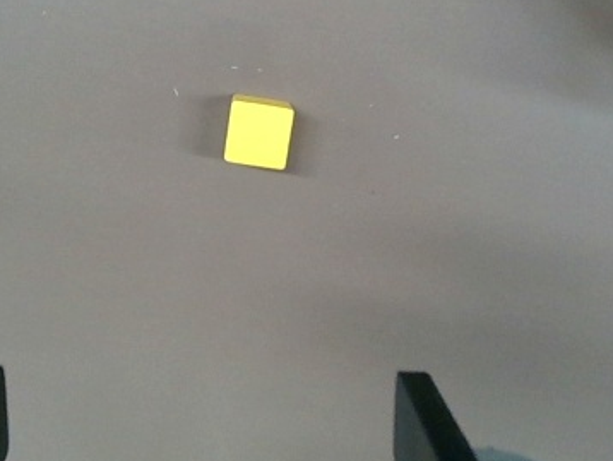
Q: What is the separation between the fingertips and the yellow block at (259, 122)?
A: 36.5 cm away.
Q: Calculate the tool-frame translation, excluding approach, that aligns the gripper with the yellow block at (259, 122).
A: You'd move 2.1 cm to the right and 3.7 cm up.
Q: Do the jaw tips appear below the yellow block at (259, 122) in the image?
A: Yes.
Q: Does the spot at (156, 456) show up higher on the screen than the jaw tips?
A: No.
